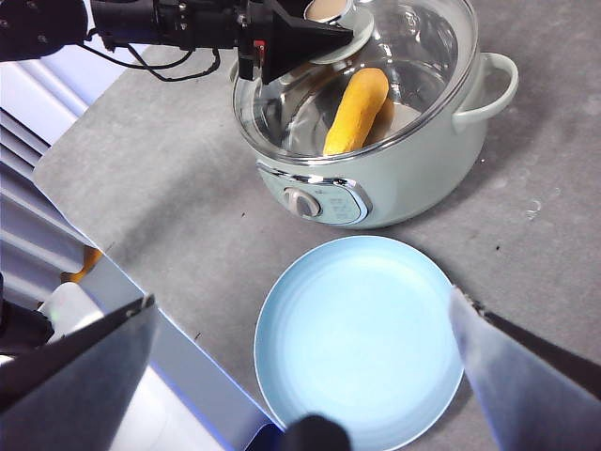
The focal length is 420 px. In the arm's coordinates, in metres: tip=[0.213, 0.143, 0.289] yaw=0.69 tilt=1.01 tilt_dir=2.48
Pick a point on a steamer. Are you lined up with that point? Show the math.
Steamer: at (423, 178)
Going straight down, the gripper lands at: (408, 435)
Gap right in the image ≈ 0.047 m
Gap up in the image ≈ 0.196 m
Image right, in the arm's axes = (cos(yaw), sin(yaw)) = (cos(0.69), sin(0.69)) = (0.771, 0.637)
Image up, in the arm's axes = (-sin(yaw), cos(yaw)) = (-0.637, 0.771)
Move = gap right × image right + gap up × image up = 0.047 × (0.771, 0.637) + 0.196 × (-0.637, 0.771) = (-0.089, 0.181) m
Target = tip + move = (0.213, 0.143) + (-0.089, 0.181) = (0.124, 0.324) m
Distance to move = √((-0.089)² + 0.181²) = 0.202 m
Lined up (within 0.02 m)? 0.202 ≥ 0.02, so no
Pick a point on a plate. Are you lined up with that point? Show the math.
Plate: at (357, 337)
Going straight down, the gripper lands at: (408, 435)
Gap right in the image ≈ -0.039 m
Gap up in the image ≈ 0.086 m
Image right, in the arm's axes = (cos(yaw), sin(yaw)) = (cos(0.69), sin(0.69)) = (0.771, 0.637)
Image up, in the arm's axes = (-sin(yaw), cos(yaw)) = (-0.637, 0.771)
Move = gap right × image right + gap up × image up = -0.039 × (0.771, 0.637) + 0.086 × (-0.637, 0.771) = (-0.085, 0.041) m
Target = tip + move = (0.213, 0.143) + (-0.085, 0.041) = (0.128, 0.184) m
Distance to move = √((-0.085)² + 0.041²) = 0.094 m
Lined up (within 0.02 m)? 0.094 ≥ 0.02, so no
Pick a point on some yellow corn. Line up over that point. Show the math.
Yellow corn: at (357, 109)
Going straight down, the gripper lands at: (408, 435)
Gap right in the image ≈ -0.006 m
Gap up in the image ≈ 0.294 m
Image right, in the arm's axes = (cos(yaw), sin(yaw)) = (cos(0.69), sin(0.69)) = (0.771, 0.637)
Image up, in the arm's axes = (-sin(yaw), cos(yaw)) = (-0.637, 0.771)
Move = gap right × image right + gap up × image up = -0.006 × (0.771, 0.637) + 0.294 × (-0.637, 0.771) = (-0.192, 0.223) m
Target = tip + move = (0.213, 0.143) + (-0.192, 0.223) = (0.021, 0.366) m
Distance to move = √((-0.192)² + 0.223²) = 0.294 m
Lined up to begin with (within 0.02 m)? 0.294 ≥ 0.02, so no
